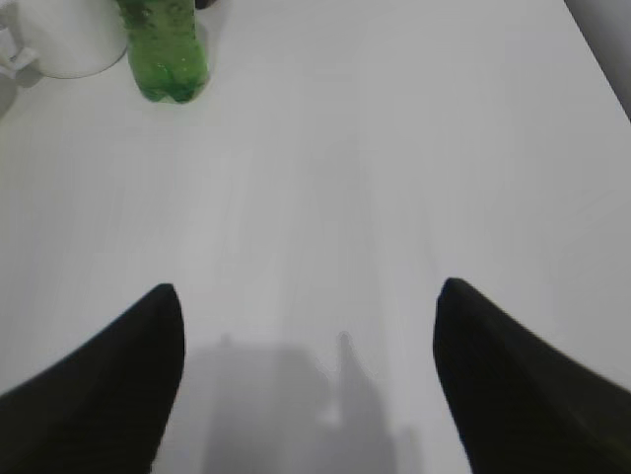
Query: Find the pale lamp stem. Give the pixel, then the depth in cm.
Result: Not in view.
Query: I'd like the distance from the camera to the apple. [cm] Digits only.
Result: No apple visible.
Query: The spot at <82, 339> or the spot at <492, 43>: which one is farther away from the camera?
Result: spot at <492, 43>
